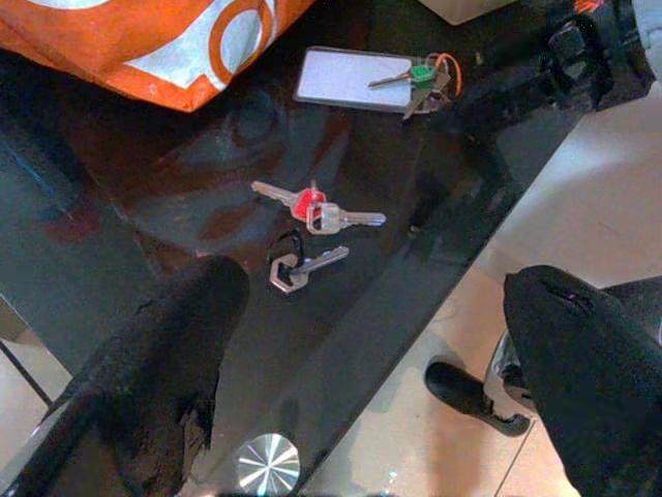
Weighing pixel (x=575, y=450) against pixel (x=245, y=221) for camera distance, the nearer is pixel (x=575, y=450).
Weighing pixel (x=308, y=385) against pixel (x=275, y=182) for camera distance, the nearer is pixel (x=308, y=385).
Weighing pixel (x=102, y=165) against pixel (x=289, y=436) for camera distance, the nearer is pixel (x=289, y=436).
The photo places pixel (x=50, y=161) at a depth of 27.6 centimeters.
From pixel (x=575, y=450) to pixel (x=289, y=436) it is 15.6 centimeters.
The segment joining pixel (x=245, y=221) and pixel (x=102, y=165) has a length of 10.7 centimeters.
